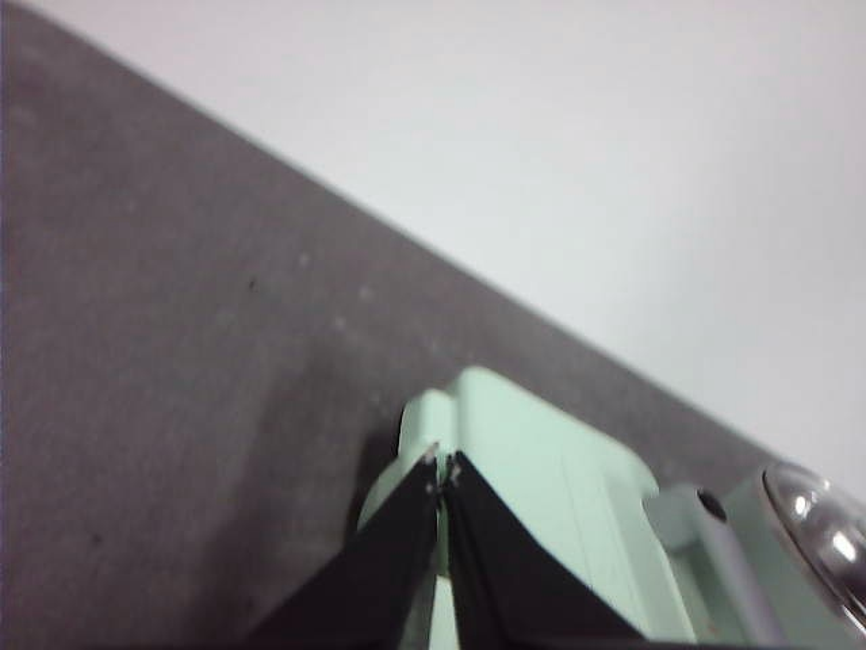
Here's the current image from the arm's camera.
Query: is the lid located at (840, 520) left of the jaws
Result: No.
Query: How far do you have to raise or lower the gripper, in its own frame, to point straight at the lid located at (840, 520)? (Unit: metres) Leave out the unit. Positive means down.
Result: 0.197
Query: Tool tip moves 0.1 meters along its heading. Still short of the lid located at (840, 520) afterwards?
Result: Yes.
